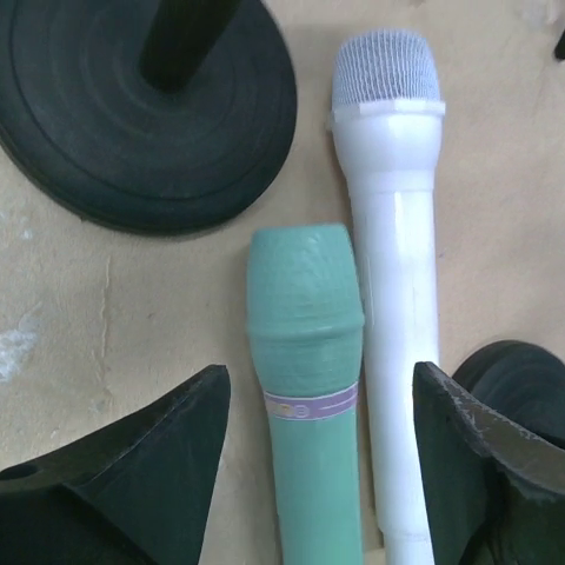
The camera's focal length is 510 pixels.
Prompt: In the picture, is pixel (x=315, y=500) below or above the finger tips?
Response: below

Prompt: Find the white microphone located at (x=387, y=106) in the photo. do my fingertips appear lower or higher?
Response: lower

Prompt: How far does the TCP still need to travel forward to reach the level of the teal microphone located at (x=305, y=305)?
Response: 1.3 in

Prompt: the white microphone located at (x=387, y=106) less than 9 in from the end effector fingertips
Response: yes

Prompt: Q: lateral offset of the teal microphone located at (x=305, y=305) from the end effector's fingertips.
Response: 0.3 in to the left

